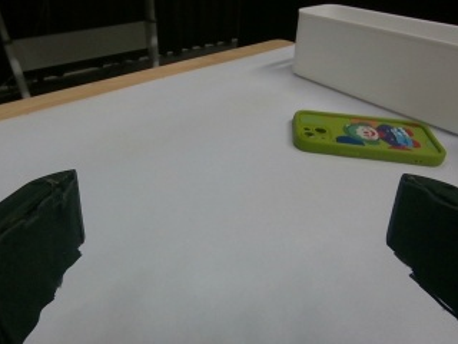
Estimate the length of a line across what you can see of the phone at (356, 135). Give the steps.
True size ≈ 15.0 cm
Edge pixels: (294, 128), (442, 146)
Size in pixels = √((442 − 294)² + (146 − 128)²) = 149 px
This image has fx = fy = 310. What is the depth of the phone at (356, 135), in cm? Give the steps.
Depth = focal length × true size ÷ size in pixels = 310 × 15.0 ÷ 149 = 31.2 cm
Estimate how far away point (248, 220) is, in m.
0.250
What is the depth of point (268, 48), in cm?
65.4
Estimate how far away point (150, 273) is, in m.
0.209
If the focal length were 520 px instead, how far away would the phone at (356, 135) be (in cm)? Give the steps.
Depth = focal length × true size ÷ size in pixels = 520 × 15.0 ÷ 149 = 52.3 cm
